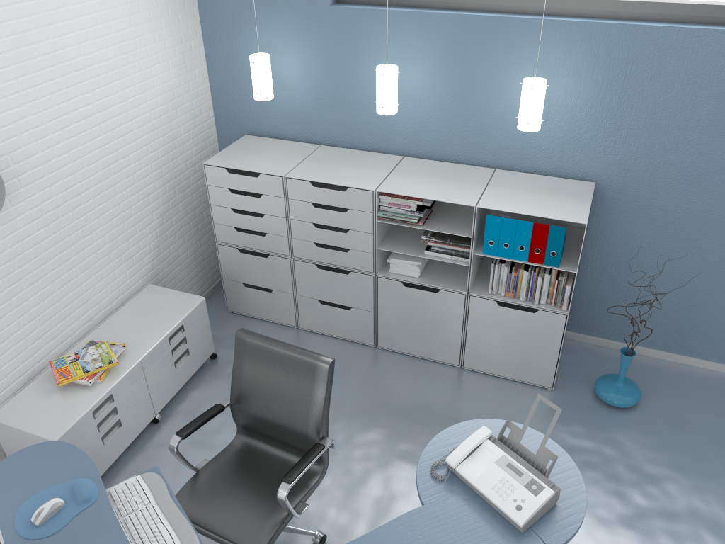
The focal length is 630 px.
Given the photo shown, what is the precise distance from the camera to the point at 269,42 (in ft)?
12.9

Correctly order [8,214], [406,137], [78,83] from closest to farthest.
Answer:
[8,214] < [78,83] < [406,137]

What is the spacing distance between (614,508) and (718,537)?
464mm

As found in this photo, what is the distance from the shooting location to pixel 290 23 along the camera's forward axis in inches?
150

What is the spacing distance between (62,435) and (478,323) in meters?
2.29

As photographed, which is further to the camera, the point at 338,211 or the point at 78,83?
the point at 338,211

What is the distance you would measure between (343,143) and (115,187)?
4.69 ft

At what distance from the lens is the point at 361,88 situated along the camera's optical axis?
386 cm

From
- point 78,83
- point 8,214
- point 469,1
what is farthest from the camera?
point 469,1

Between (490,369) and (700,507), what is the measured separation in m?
1.31

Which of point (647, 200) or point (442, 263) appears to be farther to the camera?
point (442, 263)

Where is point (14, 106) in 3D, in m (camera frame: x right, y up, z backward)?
(-1.60, 0.76, -2.89)

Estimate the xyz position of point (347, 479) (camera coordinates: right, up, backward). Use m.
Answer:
(-0.08, -1.08, -3.27)

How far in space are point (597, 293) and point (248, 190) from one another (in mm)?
2290

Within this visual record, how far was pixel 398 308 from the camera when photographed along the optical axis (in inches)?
154

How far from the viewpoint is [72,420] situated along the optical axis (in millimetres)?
3001

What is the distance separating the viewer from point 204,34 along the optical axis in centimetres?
407

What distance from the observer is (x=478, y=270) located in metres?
3.82

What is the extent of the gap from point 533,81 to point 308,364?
1869 mm

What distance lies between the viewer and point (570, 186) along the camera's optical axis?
354 centimetres

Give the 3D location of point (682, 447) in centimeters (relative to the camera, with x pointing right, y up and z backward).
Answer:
(174, -95, -342)

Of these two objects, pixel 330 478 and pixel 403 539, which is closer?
pixel 403 539

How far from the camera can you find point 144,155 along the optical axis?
3.78 metres
